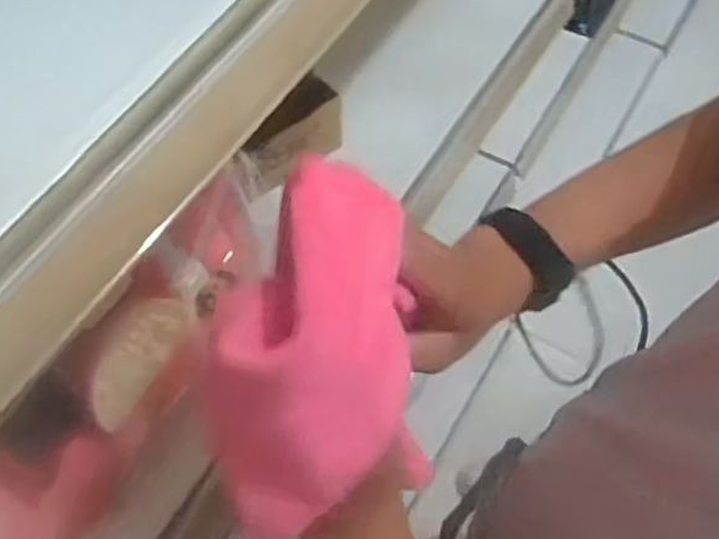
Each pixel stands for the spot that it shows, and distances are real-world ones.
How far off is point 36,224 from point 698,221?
41.2cm

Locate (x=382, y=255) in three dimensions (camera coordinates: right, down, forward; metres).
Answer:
(0.010, -0.006, 0.330)

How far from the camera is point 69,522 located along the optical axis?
1.640 ft

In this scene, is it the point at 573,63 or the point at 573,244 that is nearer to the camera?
the point at 573,244

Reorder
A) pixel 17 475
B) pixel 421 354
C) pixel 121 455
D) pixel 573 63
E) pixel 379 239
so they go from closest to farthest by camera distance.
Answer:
1. pixel 379 239
2. pixel 421 354
3. pixel 17 475
4. pixel 121 455
5. pixel 573 63

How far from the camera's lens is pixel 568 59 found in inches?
55.46

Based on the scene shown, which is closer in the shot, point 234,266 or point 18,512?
point 18,512

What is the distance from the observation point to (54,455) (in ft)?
1.613

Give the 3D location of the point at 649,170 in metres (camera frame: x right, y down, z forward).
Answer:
(0.191, -0.065, 0.504)

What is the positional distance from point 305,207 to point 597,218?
0.273 meters

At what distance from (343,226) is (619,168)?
0.887 feet

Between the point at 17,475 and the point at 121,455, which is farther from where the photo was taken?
the point at 121,455

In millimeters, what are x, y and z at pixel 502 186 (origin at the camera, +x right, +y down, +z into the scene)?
(240, -138, 1272)

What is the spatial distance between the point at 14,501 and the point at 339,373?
0.967ft

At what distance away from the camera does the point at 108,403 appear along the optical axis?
20.32 inches

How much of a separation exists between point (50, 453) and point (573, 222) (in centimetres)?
38.0

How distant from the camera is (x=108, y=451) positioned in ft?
1.696

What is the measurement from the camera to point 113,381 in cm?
51.9

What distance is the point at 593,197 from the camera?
0.509 meters

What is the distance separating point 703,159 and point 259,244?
0.313m

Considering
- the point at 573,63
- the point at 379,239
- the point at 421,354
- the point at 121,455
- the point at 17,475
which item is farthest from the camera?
the point at 573,63

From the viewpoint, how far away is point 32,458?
48.1 cm

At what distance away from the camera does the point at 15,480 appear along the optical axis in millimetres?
473
